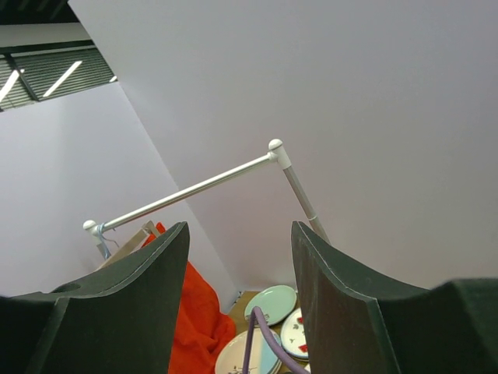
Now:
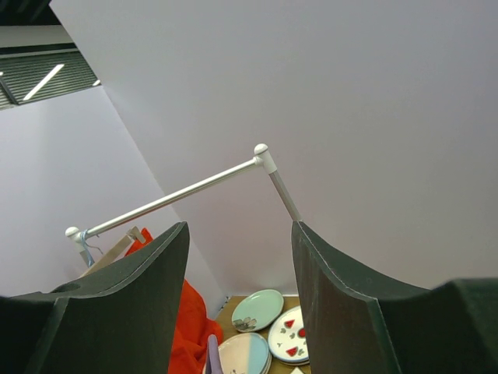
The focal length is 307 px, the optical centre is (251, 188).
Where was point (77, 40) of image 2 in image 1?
[94, 37]
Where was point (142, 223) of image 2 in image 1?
[157, 217]
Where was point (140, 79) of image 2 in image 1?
[155, 75]
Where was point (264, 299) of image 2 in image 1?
[277, 295]
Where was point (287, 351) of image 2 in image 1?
[300, 347]
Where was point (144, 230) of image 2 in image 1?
[159, 224]
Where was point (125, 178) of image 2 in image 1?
[141, 172]
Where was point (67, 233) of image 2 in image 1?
[84, 226]
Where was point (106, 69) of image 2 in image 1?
[122, 66]
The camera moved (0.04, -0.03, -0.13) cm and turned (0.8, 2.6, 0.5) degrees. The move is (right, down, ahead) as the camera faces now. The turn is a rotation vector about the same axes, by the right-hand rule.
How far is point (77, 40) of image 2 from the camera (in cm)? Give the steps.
Match in image 1: (94, 37)
Lens distortion: small
Without the rotation = (94, 37) rotated by (-0.8, -2.6, -0.5) degrees = (76, 40)
Disparity in x = 76 - 77 = -1 px, too small to triangulate
Estimated depth ≈ 102.6 cm
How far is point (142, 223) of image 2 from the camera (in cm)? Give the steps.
Match in image 1: (157, 217)
Lens distortion: small
Without the rotation = (157, 217) rotated by (-0.8, -2.6, -0.5) degrees = (142, 223)
Disparity in x = 142 - 142 = 0 px, too small to triangulate
Estimated depth ≈ 105.2 cm
